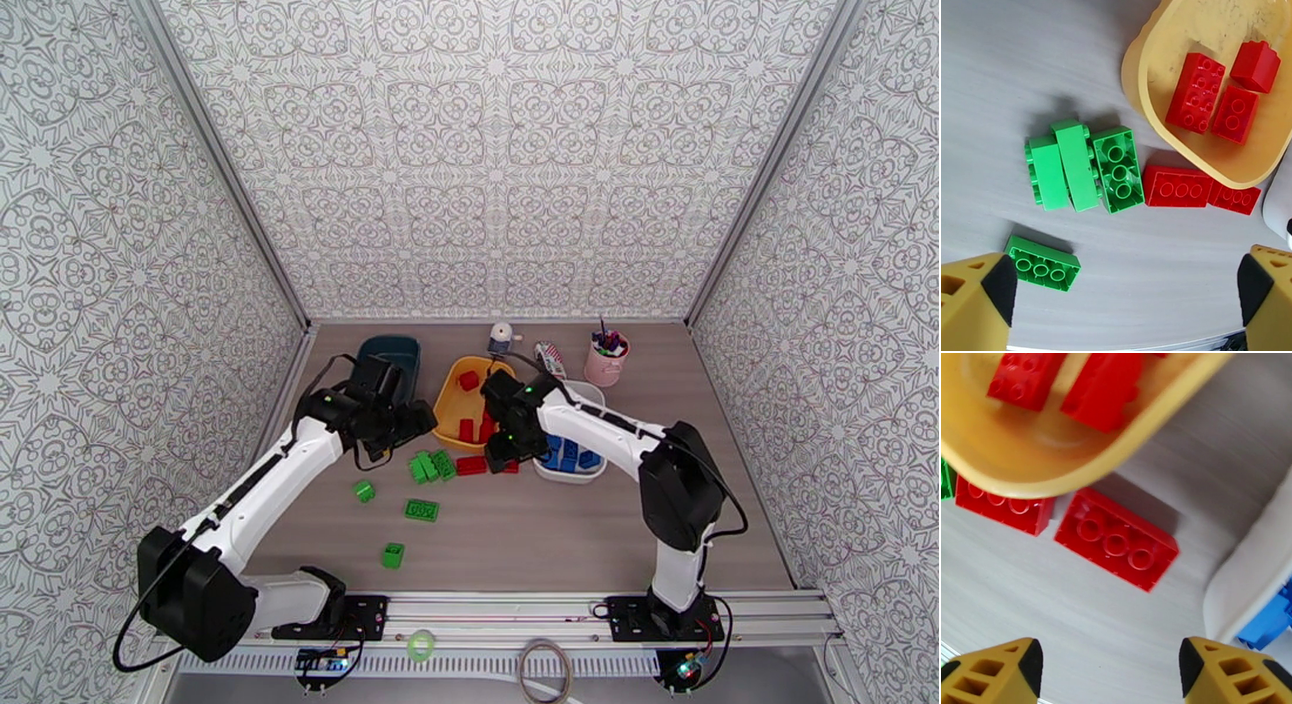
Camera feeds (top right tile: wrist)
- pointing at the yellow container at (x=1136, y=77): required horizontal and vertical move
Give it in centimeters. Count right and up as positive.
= [0.9, 3.1]
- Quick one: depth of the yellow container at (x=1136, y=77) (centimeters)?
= 18.0
